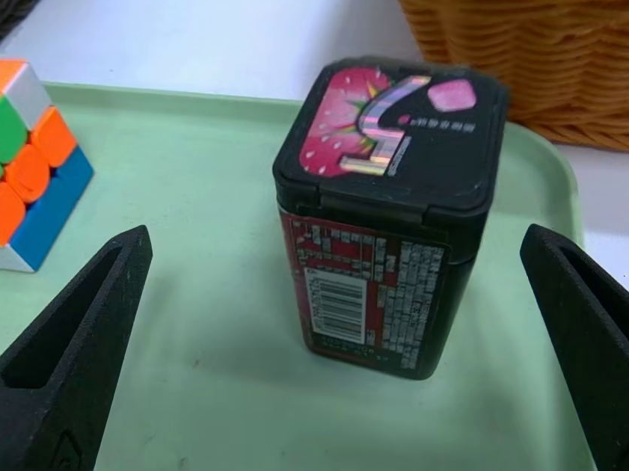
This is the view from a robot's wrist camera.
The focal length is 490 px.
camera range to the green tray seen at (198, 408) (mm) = 156
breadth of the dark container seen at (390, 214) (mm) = 43
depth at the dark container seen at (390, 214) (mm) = 95
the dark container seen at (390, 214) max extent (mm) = 88
